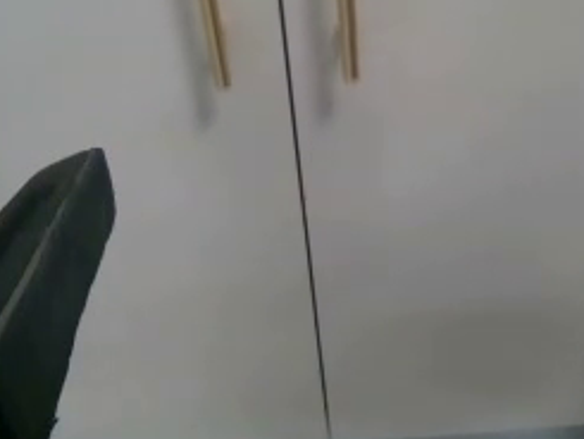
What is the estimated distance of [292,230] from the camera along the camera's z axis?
0.651 m

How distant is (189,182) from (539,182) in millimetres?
279

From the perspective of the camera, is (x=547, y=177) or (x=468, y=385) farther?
(x=468, y=385)

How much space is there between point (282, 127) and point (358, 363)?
300 millimetres

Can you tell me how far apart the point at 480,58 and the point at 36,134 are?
330mm

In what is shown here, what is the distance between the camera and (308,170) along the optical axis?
0.612 m

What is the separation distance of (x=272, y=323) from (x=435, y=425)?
0.252 m

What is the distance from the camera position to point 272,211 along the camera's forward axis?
25.16 inches

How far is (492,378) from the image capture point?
0.804m

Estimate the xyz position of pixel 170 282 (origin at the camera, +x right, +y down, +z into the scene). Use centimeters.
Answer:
(-10.5, 5.5, 69.0)

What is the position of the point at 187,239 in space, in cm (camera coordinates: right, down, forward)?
(-8.6, 1.7, 65.9)

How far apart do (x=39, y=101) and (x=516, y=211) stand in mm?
382

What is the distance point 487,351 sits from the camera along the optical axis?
772 mm

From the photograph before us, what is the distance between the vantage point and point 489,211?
2.090 ft

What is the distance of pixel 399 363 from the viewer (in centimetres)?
78.4

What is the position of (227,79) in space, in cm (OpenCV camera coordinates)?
(-4.3, -9.4, 53.0)

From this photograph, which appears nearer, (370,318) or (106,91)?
(106,91)

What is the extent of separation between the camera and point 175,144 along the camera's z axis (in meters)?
0.598

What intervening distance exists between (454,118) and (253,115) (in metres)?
0.150

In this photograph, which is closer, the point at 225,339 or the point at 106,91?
the point at 106,91

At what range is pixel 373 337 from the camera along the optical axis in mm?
755
